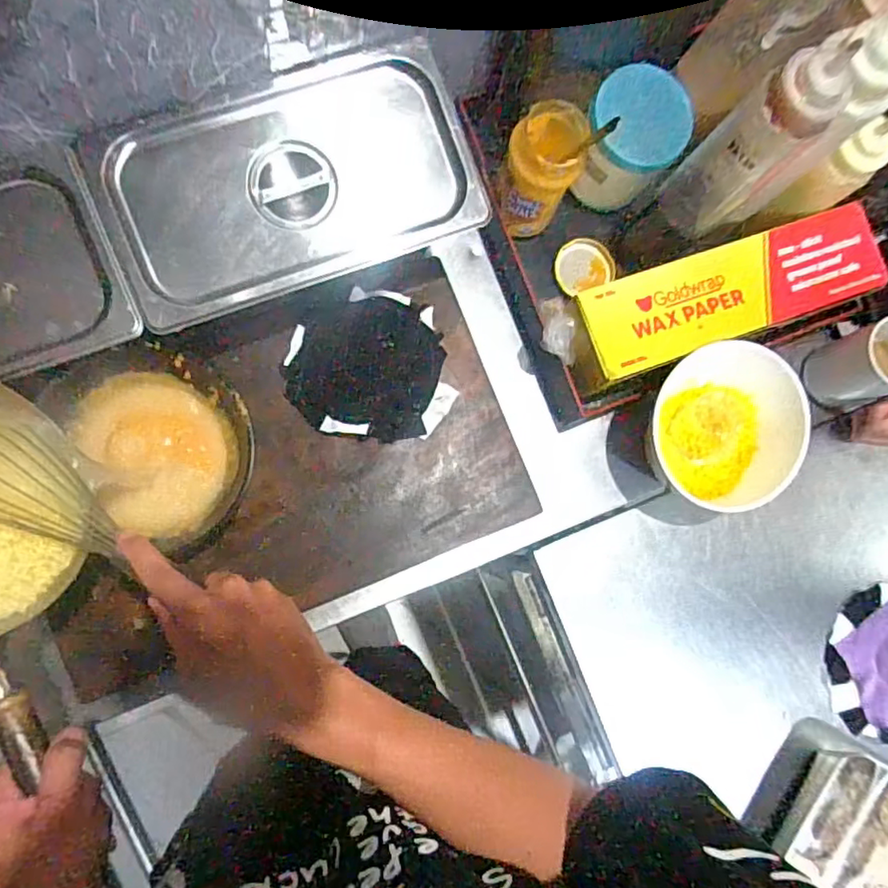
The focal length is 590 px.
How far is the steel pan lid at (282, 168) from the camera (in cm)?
52.2
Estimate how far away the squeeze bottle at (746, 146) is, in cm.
52.3
